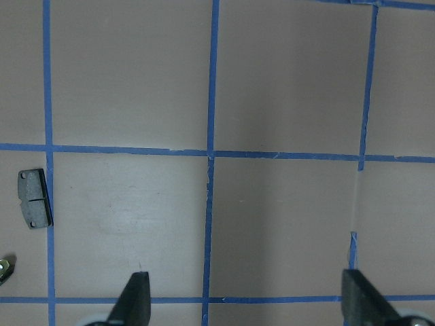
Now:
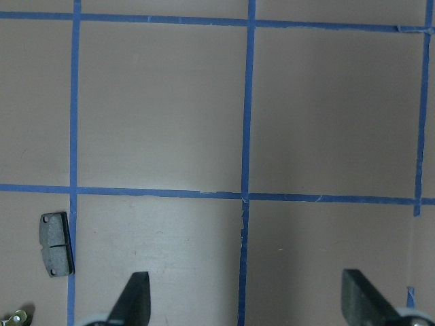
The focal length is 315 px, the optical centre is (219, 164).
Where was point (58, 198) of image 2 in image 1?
[34, 156]
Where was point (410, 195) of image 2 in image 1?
[355, 152]
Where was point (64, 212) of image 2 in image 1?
[41, 169]
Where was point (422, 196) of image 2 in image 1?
[366, 153]
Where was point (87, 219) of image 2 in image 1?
[63, 175]
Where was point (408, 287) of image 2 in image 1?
[351, 232]
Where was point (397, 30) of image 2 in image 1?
[349, 2]
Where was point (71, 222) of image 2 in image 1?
[48, 178]
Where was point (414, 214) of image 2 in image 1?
[359, 169]
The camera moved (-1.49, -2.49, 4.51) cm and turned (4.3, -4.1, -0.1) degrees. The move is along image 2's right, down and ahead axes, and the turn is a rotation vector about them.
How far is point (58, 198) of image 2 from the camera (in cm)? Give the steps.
Same point in image 1: (34, 156)
Lens distortion: small
With the camera's turn undone = (34, 156) rotated by (-4.3, 4.1, 0.1) degrees = (63, 179)
Parallax in y = 179 - 198 = -19 px
Pixels from centre = 179 - 164 = 15 px
Depth = (focal length * move down - pixels from centre * move ahead) / parallax = (315 * (-2.49) - 15 * 4.51) / (-19) = (-784.35 - 67.65) / (-19) = -852 / (-19) = 44.8 cm
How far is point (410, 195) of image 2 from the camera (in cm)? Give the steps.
Same point in image 1: (355, 152)
Lens distortion: small
With the camera's turn undone = (355, 152) rotated by (-4.3, 4.1, 0.1) degrees = (383, 176)
Parallax in x = 383 - 410 = -27 px
Pixels from centre = 383 - 219 = 164 px
Depth = (focal length * move right - pixels from centre * move ahead) / parallax = (315 * (-1.49) - 164 * 4.51) / (-27) = (-469.35 - 739.64) / (-27) = -1208.99 / (-27) = 44.8 cm
